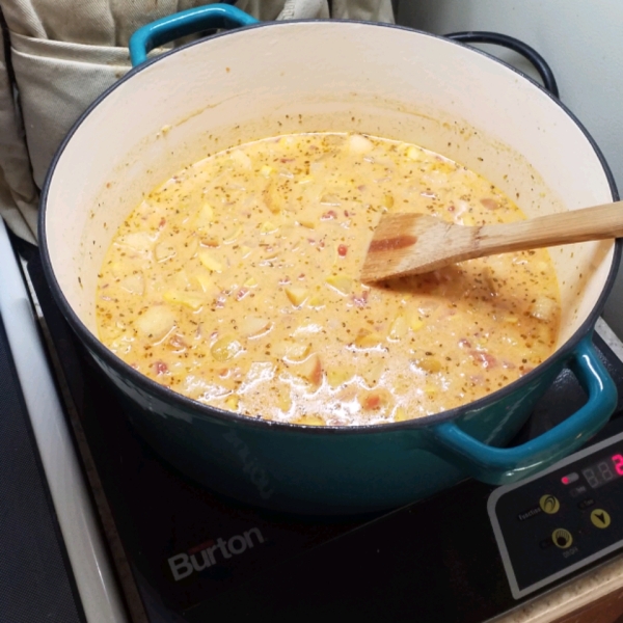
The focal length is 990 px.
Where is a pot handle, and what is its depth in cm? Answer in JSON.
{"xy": [544, 443], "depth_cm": 40.7}
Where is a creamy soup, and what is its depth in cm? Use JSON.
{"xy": [302, 295], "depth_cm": 55.2}
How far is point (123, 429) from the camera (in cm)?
50.8
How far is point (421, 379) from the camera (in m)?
0.521
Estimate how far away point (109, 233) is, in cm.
58.2
